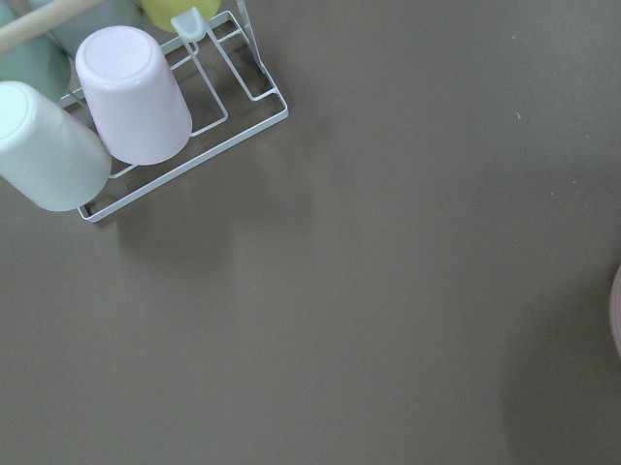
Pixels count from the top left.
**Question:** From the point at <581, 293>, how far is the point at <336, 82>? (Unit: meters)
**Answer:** ~0.309 meters

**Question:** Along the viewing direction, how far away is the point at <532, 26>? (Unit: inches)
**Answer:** ~18.3 inches

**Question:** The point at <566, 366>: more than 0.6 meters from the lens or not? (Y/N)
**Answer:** N

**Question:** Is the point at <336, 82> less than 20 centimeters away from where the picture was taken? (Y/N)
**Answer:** N

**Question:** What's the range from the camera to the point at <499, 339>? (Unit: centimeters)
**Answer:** ~40.7 centimeters

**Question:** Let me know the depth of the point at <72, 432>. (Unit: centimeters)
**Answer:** ~40.7 centimeters

